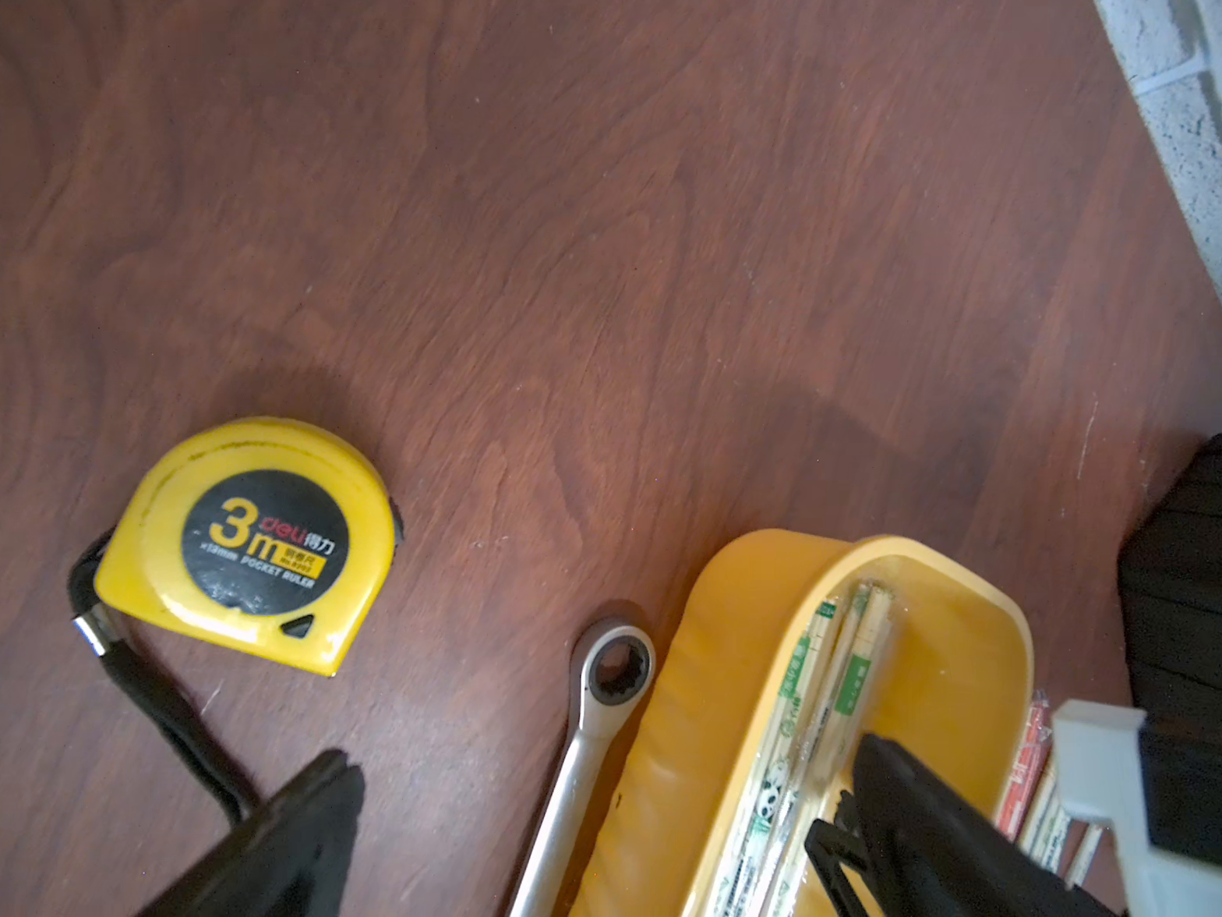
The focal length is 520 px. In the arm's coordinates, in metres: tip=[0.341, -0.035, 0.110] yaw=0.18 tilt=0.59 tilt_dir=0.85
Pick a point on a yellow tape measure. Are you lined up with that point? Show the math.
Yellow tape measure: pixel (249, 539)
Spot straight below the gripper: (487, 581)
Gap right in the picture ~ -0.063 m
Gap up in the picture ~ 0.028 m
Picture right, in the arm's axes = (cos(yaw), sin(yaw)) = (cos(0.18), sin(0.18)) = (0.984, 0.179)
Picture up, in the arm's axes = (-sin(yaw), cos(yaw)) = (-0.179, 0.984)
Move = gap right * picture right + gap up * picture up = -0.063 * (0.984, 0.179) + 0.028 * (-0.179, 0.984) = (-0.067, 0.016) m
Target = tip + move = (0.341, -0.035) + (-0.067, 0.016) = (0.274, -0.019) m
Distance to move = sqrt((-0.067)**2 + 0.016**2) = 0.069 m
Lined up (within 0.02 m)? 0.069 >= 0.02, so no
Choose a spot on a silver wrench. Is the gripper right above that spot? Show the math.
Silver wrench: pixel (591, 742)
Spot straight below the gripper: (487, 581)
Gap right in the picture ~ 0.035 m
Gap up in the picture ~ -0.063 m
Picture right, in the arm's axes = (cos(yaw), sin(yaw)) = (cos(0.18), sin(0.18)) = (0.984, 0.179)
Picture up, in the arm's axes = (-sin(yaw), cos(yaw)) = (-0.179, 0.984)
Move = gap right * picture right + gap up * picture up = 0.035 * (0.984, 0.179) + (-0.063) * (-0.179, 0.984) = (0.046, -0.056) m
Target = tip + move = (0.341, -0.035) + (0.046, -0.056) = (0.387, -0.091) m
Distance to move = sqrt(0.046**2 + (-0.056)**2) = 0.072 m
Lined up (within 0.02 m)? 0.072 >= 0.02, so no
